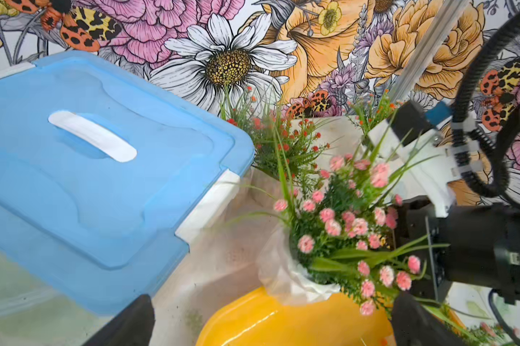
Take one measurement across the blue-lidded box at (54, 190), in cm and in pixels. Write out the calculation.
Physical size ≈ 25.9 cm
Edge pixels: (10, 258), (130, 74)
Size in pixels = √((130 − 10)² + (258 − 74)²) = 220 px
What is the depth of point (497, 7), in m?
0.565
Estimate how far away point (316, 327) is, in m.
0.367
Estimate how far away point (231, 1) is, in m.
0.464
